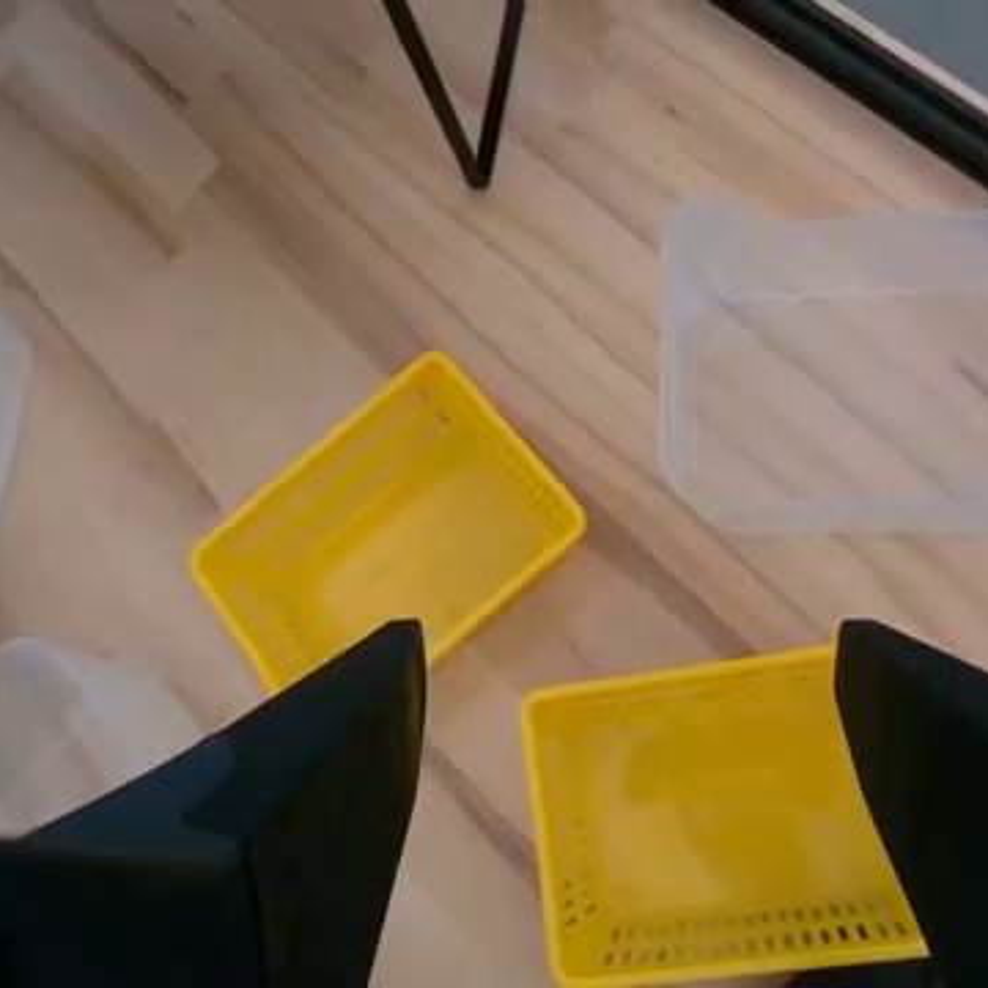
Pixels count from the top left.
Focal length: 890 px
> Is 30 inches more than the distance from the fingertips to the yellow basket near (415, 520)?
yes
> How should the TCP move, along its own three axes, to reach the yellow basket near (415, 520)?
3.2 inches left / 4.4 inches down / 12.7 inches forward
